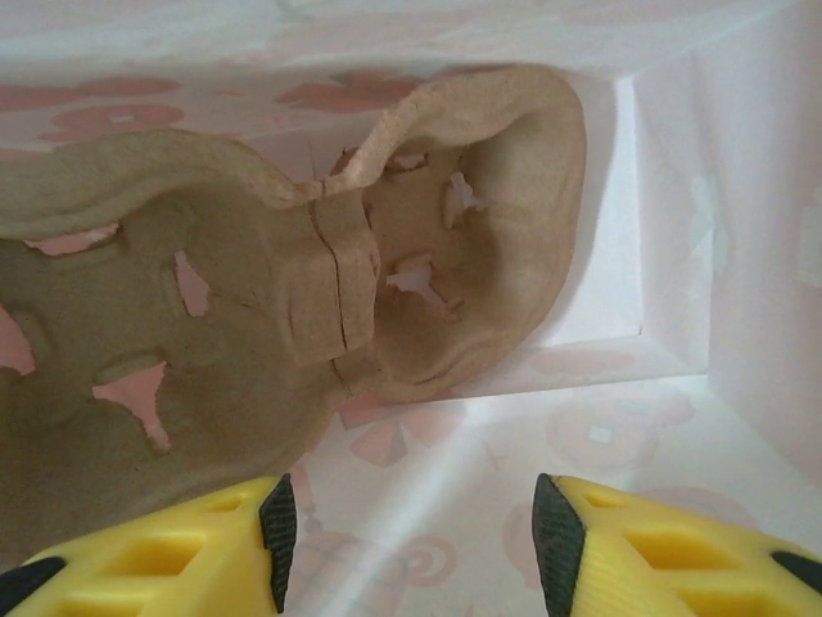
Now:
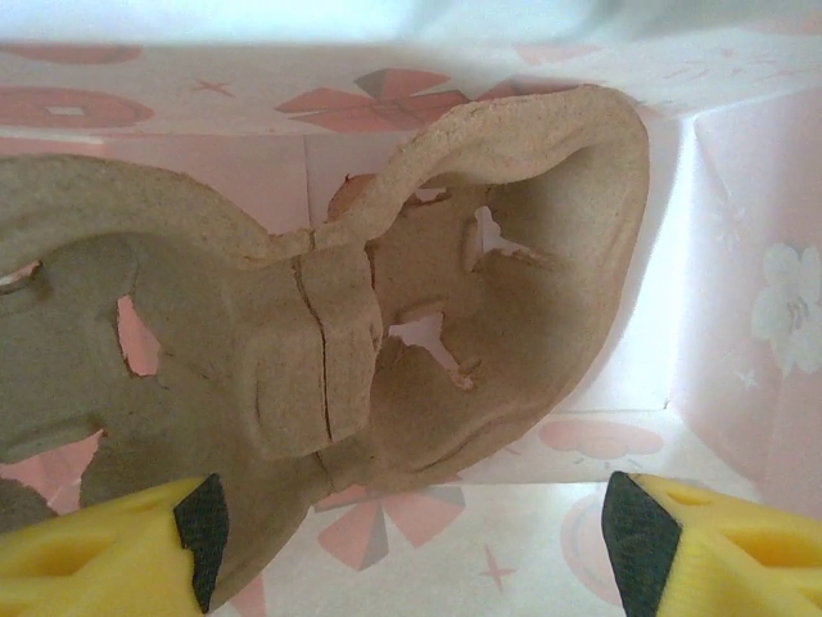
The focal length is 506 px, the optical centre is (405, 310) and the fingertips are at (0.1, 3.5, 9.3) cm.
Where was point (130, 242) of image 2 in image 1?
[182, 206]
